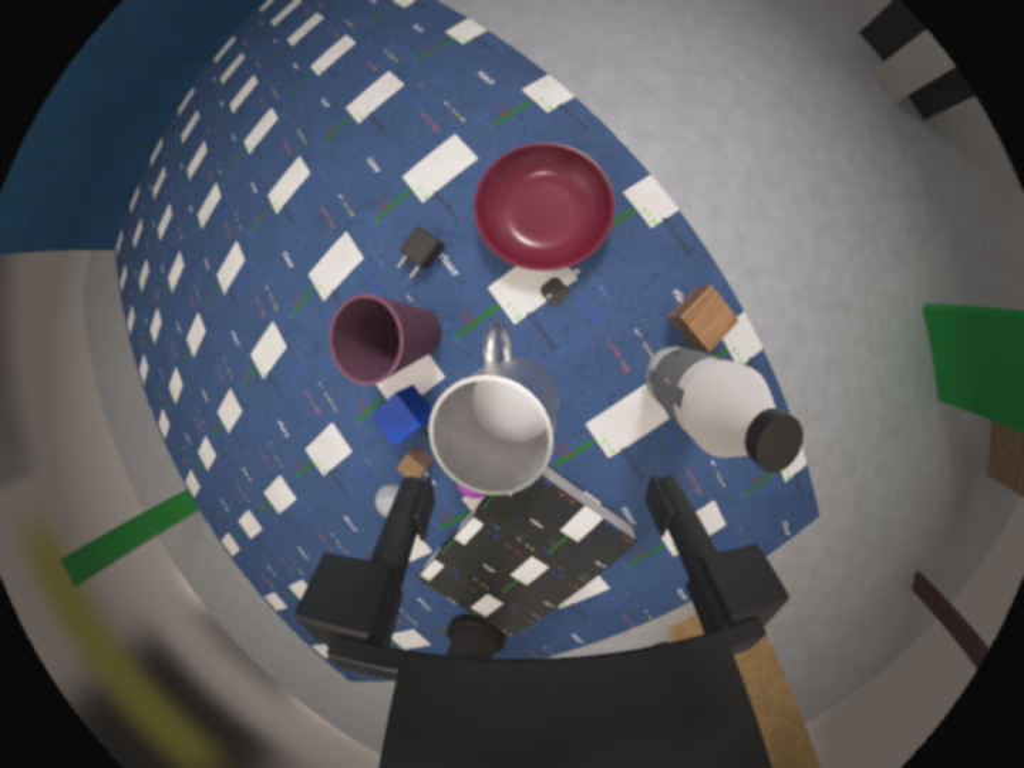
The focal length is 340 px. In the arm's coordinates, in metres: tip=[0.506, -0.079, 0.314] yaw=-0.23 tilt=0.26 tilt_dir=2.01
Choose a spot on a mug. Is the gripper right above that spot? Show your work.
Mug: at (497, 421)
Going straight down, the gripper lands at: (561, 377)
Gap right in the image ≈ -0.064 m
Gap up in the image ≈ -0.048 m
Image right, in the arm's axes = (cos(yaw), sin(yaw)) = (cos(-0.23), sin(-0.23)) = (0.974, -0.228)
Image up, in the arm's axes = (-sin(yaw), cos(yaw)) = (0.228, 0.974)
Move = gap right · image right + gap up · image up = -0.064 · (0.974, -0.228) + (-0.048) · (0.228, 0.974) = (-0.073, -0.032) m
New position = tip + move = (0.506, -0.079) + (-0.073, -0.032) = (0.433, -0.111) m
Length of the move = √((-0.073)² + (-0.032)²) = 0.080 m
Lined up (within 0.02 m)? 0.080 ≥ 0.02, so no
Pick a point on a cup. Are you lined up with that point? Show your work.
Cup: at (377, 337)
Going straight down, the gripper lands at: (561, 377)
Gap right in the image ≈ -0.174 m
Gap up in the image ≈ 0.040 m
Image right, in the arm's axes = (cos(yaw), sin(yaw)) = (cos(-0.23), sin(-0.23)) = (0.974, -0.228)
Image up, in the arm's axes = (-sin(yaw), cos(yaw)) = (0.228, 0.974)
Move = gap right · image right + gap up · image up = -0.174 · (0.974, -0.228) + 0.040 · (0.228, 0.974) = (-0.160, 0.079) m
New position = tip + move = (0.506, -0.079) + (-0.160, 0.079) = (0.346, 0.000) m
Length of the move = √((-0.160)² + 0.079²) = 0.178 m
Lined up (within 0.02 m)? 0.178 ≥ 0.02, so no
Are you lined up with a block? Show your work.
Block: at (703, 317)
Going straight down, the gripper lands at: (561, 377)
Gap right in the image ≈ 0.123 m
Gap up in the image ≈ 0.065 m
Image right, in the arm's axes = (cos(yaw), sin(yaw)) = (cos(-0.23), sin(-0.23)) = (0.974, -0.228)
Image up, in the arm's axes = (-sin(yaw), cos(yaw)) = (0.228, 0.974)
Move = gap right · image right + gap up · image up = 0.123 · (0.974, -0.228) + 0.065 · (0.228, 0.974) = (0.135, 0.035) m
New position = tip + move = (0.506, -0.079) + (0.135, 0.035) = (0.641, -0.044) m
Length of the move = √(0.135² + 0.035²) = 0.139 m
Lined up (within 0.02 m)? 0.139 ≥ 0.02, so no
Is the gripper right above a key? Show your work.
Key: at (556, 288)
Going straight down, the gripper lands at: (561, 377)
Gap right in the image ≈ -0.007 m
Gap up in the image ≈ 0.087 m
Image right, in the arm's axes = (cos(yaw), sin(yaw)) = (cos(-0.23), sin(-0.23)) = (0.974, -0.228)
Image up, in the arm's axes = (-sin(yaw), cos(yaw)) = (0.228, 0.974)
Move = gap right · image right + gap up · image up = -0.007 · (0.974, -0.228) + 0.087 · (0.228, 0.974) = (0.013, 0.086) m
New position = tip + move = (0.506, -0.079) + (0.013, 0.086) = (0.519, 0.007) m
Length of the move = √(0.013² + 0.086²) = 0.087 m
Lined up (within 0.02 m)? 0.087 ≥ 0.02, so no
